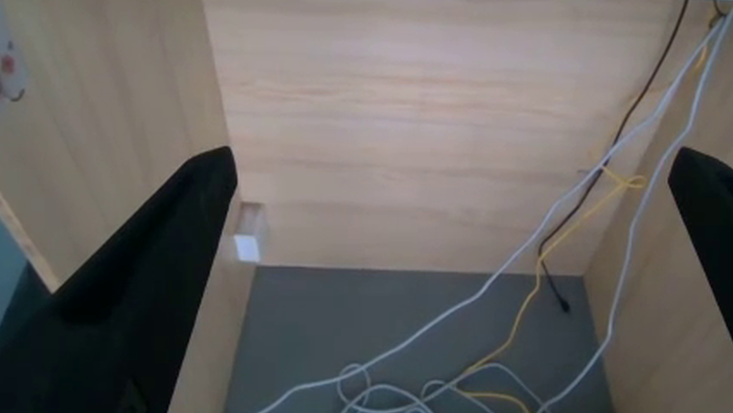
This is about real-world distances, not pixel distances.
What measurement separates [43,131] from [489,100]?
1.892 feet

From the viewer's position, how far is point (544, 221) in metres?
1.006

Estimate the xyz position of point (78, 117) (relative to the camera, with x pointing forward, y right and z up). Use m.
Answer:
(0.464, -0.221, 0.068)

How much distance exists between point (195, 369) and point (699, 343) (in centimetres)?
68.4

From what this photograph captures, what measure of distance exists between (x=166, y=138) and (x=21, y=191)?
0.796 feet

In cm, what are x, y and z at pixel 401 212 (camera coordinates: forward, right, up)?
(99.5, 6.7, -1.4)

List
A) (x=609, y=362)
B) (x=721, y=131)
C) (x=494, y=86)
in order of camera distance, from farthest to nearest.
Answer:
(x=609, y=362) > (x=494, y=86) > (x=721, y=131)

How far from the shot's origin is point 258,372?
3.346 feet

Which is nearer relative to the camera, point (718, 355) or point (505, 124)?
point (718, 355)

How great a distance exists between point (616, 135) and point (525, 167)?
14.9cm

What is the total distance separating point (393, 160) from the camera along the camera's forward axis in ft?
2.981

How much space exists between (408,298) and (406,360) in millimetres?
119

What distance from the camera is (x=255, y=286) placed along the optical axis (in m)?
1.110

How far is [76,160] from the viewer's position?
47.1 cm

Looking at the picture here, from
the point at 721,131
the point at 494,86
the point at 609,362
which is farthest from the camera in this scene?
the point at 609,362

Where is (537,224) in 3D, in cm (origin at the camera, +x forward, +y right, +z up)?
(101.0, 31.4, -3.6)

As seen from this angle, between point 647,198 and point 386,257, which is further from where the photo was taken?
point 386,257

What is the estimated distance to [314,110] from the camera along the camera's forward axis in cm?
83.7

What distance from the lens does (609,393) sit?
0.976m

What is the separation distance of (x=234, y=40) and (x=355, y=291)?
533 mm

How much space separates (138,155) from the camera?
1.897 feet

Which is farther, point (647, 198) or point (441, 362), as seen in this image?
point (441, 362)

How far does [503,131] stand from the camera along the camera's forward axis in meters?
0.859
